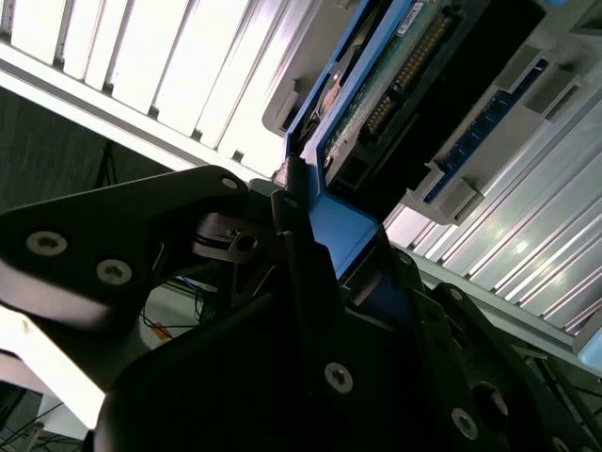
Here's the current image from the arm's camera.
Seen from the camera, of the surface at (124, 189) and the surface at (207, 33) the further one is the surface at (207, 33).
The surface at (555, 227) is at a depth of 14.6 in.
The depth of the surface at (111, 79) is 11.9 in.
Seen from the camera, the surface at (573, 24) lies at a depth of 10.3 in.
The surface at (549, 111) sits 11.2 in from the camera.
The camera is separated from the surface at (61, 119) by 43.6 in.
